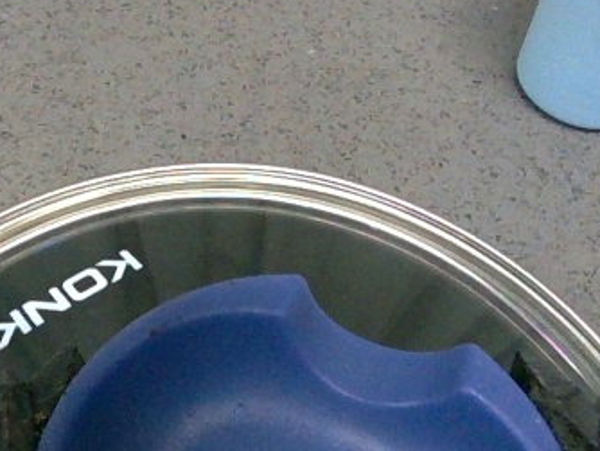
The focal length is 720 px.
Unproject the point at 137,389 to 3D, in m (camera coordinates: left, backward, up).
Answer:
(0.018, -0.079, -0.018)

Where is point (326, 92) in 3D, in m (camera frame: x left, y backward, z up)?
(-0.010, -0.310, 0.056)

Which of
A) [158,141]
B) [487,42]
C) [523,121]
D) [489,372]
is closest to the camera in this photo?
[489,372]

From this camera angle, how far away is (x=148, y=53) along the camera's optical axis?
304 mm

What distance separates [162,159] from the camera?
0.886 ft

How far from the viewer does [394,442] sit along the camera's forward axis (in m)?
0.084

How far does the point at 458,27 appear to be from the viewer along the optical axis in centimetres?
35.4

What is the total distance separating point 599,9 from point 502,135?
60mm

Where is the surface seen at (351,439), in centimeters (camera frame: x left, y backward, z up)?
(-0.6, -8.4, -2.5)

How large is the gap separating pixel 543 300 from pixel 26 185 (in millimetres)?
182

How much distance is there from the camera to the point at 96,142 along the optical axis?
269 mm

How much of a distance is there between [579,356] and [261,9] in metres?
0.242

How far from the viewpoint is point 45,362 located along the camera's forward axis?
0.381 ft

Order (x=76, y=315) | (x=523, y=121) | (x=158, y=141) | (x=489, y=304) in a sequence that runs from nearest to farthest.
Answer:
1. (x=76, y=315)
2. (x=489, y=304)
3. (x=158, y=141)
4. (x=523, y=121)

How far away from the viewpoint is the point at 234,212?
0.147 m

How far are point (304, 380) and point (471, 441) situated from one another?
0.020 meters

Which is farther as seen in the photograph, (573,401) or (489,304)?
(489,304)

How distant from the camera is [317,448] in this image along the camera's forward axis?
0.083 metres

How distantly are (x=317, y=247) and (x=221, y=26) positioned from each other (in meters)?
0.202

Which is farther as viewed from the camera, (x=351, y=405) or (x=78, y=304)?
(x=78, y=304)

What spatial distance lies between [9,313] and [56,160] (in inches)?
5.96

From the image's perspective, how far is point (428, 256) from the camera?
151 millimetres
